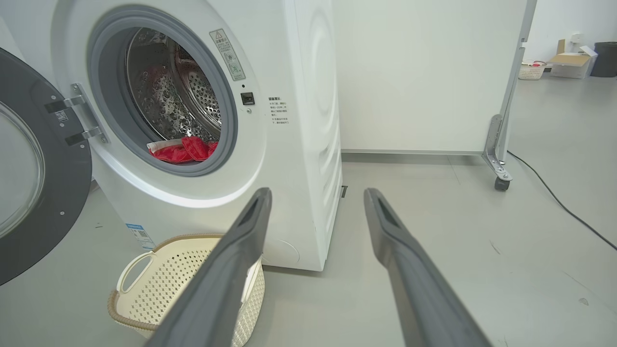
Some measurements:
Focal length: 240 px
* **point column 415, row 163 depth value:** 1.01 metres
* **distance from camera to point column 518, row 235:** 0.61 metres
* **distance point column 547, row 176 to point column 415, row 163:** 0.45 metres
* **distance point column 243, row 241 to point column 167, row 232:** 0.65 metres
* **depth to point column 547, row 176:** 0.81 metres
* **farther from camera (point column 368, row 294 vs point column 120, row 22):** point column 368, row 294
* **greater camera distance (point column 167, row 232, point column 243, row 241):** point column 167, row 232
